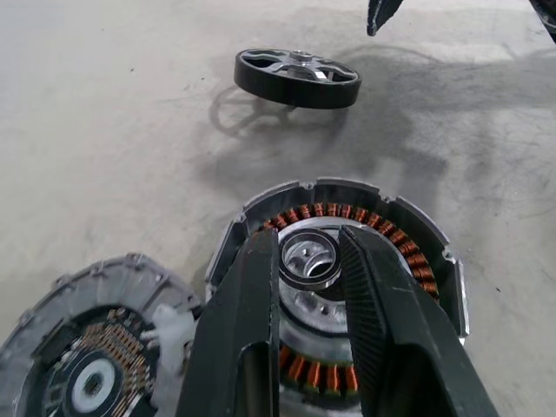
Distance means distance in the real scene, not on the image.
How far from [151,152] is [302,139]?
0.305 feet

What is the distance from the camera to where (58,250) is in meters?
0.166

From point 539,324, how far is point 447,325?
4.38 inches

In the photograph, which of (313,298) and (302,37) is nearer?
(313,298)

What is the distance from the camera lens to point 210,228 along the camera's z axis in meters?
0.174

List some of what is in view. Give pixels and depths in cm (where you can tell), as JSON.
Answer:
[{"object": "spoked rotor", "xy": [298, 77], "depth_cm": 19.9}, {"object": "small ring", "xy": [308, 257]}, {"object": "lid", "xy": [86, 365], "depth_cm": 12.2}]

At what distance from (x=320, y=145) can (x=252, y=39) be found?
14.3 cm

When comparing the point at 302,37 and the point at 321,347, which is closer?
the point at 321,347

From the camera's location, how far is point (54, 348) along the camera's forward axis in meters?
0.127

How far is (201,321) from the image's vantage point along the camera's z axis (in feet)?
0.216

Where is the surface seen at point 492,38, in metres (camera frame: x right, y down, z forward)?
(0.185, -0.146, 0.287)

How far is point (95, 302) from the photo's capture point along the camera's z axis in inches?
5.15

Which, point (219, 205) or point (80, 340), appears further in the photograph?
point (219, 205)

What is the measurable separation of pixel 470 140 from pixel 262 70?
0.135 meters

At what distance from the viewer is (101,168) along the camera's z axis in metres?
0.197

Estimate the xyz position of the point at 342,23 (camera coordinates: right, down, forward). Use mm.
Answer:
(61, -169, 307)

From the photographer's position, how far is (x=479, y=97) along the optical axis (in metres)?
0.236

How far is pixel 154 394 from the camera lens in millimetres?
106
